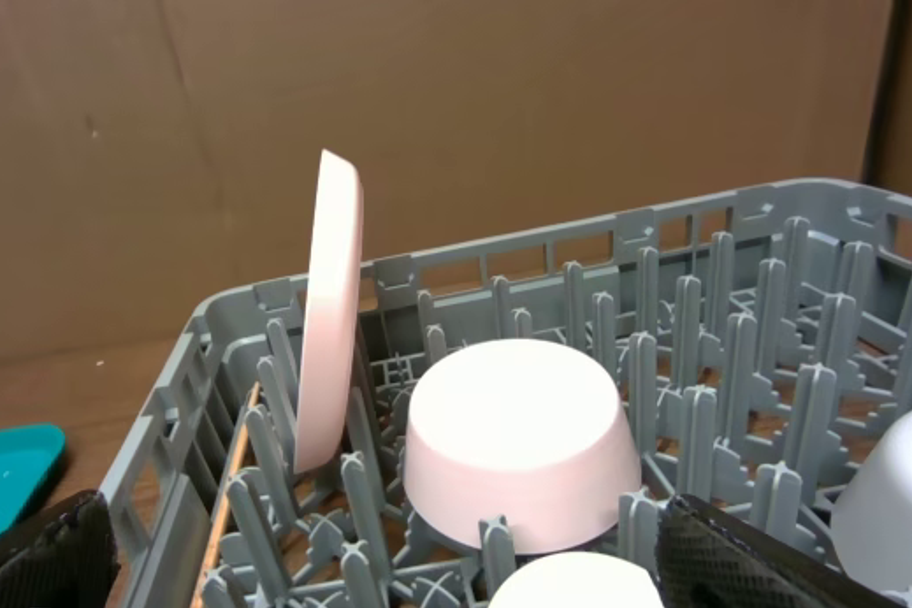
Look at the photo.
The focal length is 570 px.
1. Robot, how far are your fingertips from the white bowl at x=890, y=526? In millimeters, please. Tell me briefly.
From the end effector fingertips to the white bowl at x=890, y=526 it is 208 millimeters.
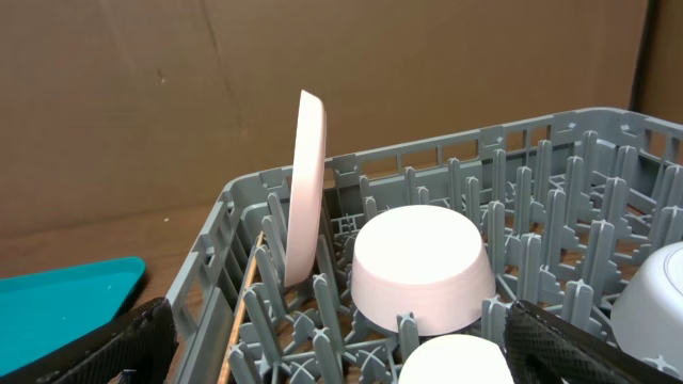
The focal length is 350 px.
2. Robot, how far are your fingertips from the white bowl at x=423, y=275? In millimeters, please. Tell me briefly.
From the end effector fingertips to the white bowl at x=423, y=275 it is 158 millimeters.
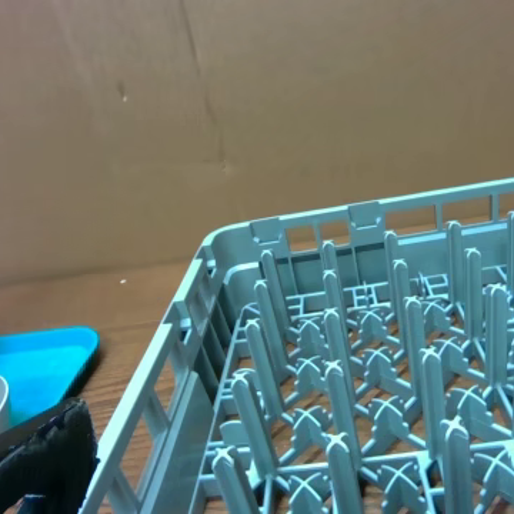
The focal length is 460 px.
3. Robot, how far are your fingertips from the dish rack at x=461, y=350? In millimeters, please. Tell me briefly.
From the end effector fingertips to the dish rack at x=461, y=350 it is 300 millimeters.
